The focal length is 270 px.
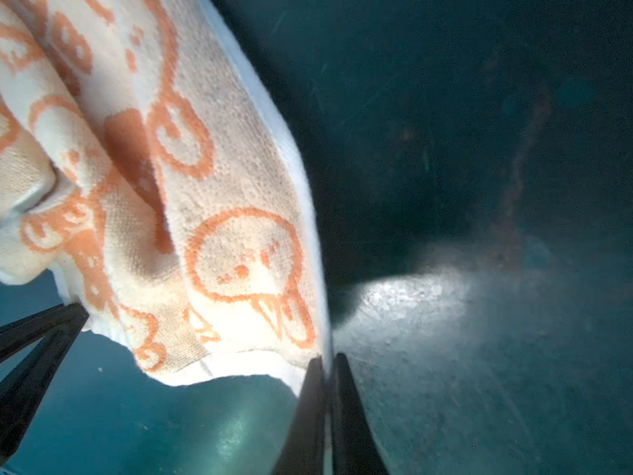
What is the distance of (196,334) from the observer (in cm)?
13.6

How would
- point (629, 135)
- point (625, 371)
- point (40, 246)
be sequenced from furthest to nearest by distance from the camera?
point (40, 246)
point (625, 371)
point (629, 135)

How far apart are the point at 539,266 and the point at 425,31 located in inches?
3.10

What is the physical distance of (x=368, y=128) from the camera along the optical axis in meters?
0.089

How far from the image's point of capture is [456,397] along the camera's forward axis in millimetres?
119

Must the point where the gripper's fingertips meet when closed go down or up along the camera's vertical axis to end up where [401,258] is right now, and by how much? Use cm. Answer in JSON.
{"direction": "up", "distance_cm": 3.8}

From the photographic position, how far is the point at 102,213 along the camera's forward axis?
0.113 m

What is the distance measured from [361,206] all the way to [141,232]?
0.096 metres

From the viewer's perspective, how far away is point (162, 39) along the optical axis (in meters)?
0.086

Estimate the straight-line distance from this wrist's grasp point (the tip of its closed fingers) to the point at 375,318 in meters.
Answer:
0.035

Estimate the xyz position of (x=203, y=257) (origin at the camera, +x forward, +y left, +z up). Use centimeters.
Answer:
(11.0, 4.6, -0.7)

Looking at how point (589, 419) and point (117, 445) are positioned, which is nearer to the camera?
point (589, 419)

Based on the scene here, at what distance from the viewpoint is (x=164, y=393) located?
20.9 cm

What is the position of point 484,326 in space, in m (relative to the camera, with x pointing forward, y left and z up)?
(0.102, -0.064, -0.031)

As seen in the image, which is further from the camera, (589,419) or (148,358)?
(148,358)

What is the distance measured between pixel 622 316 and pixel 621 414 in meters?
0.040

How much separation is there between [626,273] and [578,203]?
0.026 m

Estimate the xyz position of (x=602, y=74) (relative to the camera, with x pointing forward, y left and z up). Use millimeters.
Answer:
(65, -74, 39)

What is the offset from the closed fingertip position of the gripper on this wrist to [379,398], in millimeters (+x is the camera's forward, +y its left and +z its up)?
(38, -31, -28)

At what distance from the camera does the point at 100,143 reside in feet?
0.386

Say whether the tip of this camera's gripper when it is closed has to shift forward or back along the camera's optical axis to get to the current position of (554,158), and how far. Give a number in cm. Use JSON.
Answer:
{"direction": "back", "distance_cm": 2.2}

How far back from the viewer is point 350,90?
3.39 inches

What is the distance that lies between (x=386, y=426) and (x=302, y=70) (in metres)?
0.159

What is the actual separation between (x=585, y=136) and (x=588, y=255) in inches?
1.37

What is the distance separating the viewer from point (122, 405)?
0.243 meters

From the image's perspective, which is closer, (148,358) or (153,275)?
(153,275)

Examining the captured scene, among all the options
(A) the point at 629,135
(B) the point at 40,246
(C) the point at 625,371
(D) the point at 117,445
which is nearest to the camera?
(A) the point at 629,135
